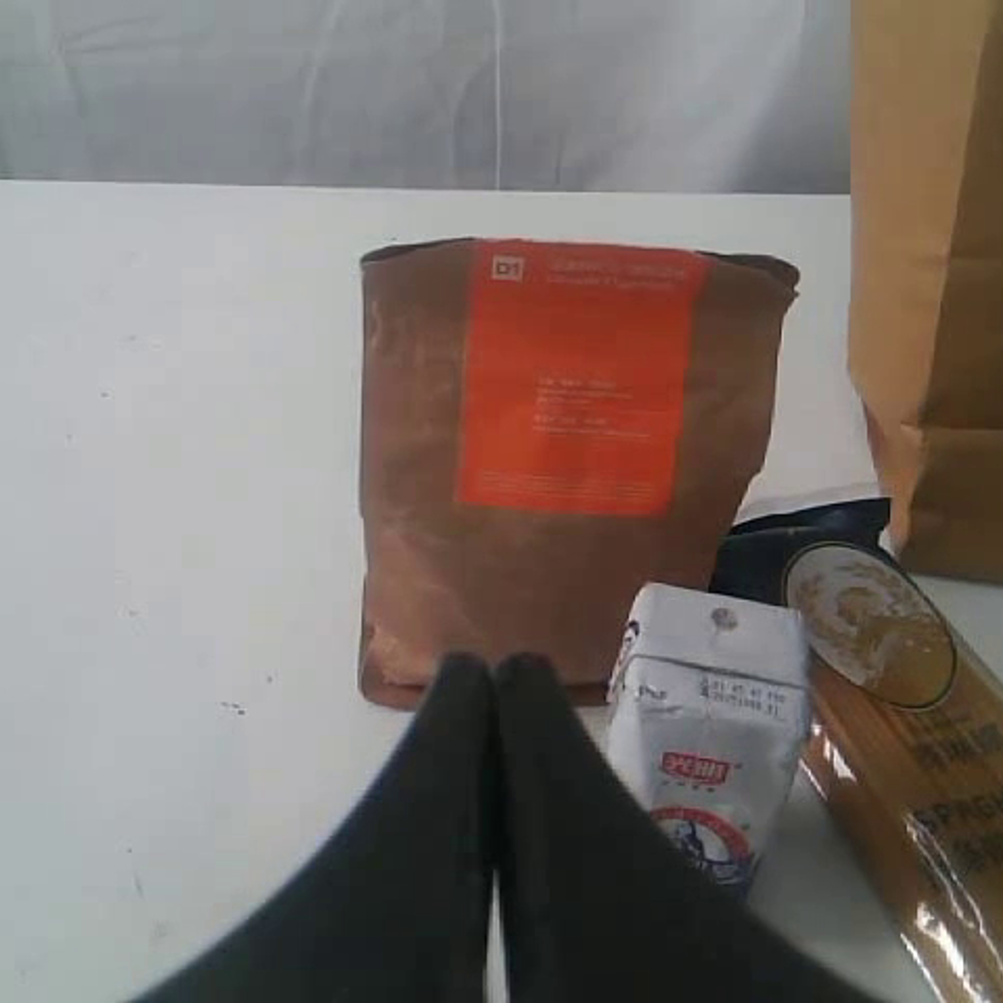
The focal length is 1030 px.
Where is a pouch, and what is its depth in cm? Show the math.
Location: (567, 460)
Endpoints: (362, 471), (749, 478)
Size in pixels = √((749 − 362)² + (478 − 471)²) = 387 px
Actual size ≈ 11.8 cm
Depth = focal length × actual size / size in pixels = 1030 × 11.8 / 387 = 31.4 cm
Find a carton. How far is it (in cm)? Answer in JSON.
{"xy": [707, 732], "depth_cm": 25.2}
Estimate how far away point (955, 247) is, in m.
0.367
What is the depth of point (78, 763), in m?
0.343
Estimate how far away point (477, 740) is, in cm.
9.4
